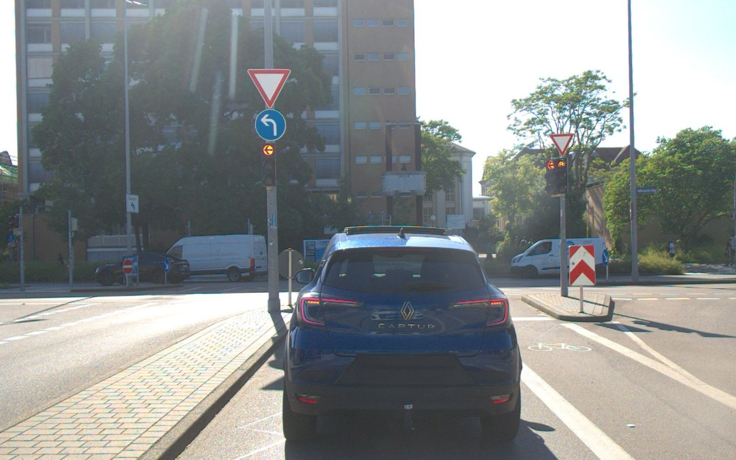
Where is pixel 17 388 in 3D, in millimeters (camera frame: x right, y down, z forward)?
(-3672, 1588, 7722)

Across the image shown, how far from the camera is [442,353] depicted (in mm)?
4950

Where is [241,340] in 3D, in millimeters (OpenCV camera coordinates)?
(-1743, 1458, 10046)

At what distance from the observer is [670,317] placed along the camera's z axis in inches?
541

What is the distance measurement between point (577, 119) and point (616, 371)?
6241 centimetres

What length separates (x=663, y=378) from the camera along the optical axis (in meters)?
7.91

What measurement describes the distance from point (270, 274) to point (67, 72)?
73.6 ft

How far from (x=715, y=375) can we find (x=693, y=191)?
1439 inches

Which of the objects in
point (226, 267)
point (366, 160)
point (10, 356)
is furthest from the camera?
point (366, 160)

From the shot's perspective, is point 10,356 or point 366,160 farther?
point 366,160

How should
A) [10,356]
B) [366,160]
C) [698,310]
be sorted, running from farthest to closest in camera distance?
[366,160]
[698,310]
[10,356]

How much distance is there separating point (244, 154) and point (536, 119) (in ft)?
112

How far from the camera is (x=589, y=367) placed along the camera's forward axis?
8.51 meters

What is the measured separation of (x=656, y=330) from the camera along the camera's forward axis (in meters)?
11.8

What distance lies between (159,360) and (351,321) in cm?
421

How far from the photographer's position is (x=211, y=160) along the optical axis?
51.2 metres

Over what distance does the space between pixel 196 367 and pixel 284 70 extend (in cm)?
769

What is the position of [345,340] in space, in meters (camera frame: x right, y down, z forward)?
(-0.16, 0.72, 4.97)

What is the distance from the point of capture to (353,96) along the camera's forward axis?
263ft

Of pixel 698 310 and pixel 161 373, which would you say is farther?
pixel 698 310

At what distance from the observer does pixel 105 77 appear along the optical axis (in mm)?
50288

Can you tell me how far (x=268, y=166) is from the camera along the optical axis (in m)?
54.1

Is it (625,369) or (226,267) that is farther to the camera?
(226,267)
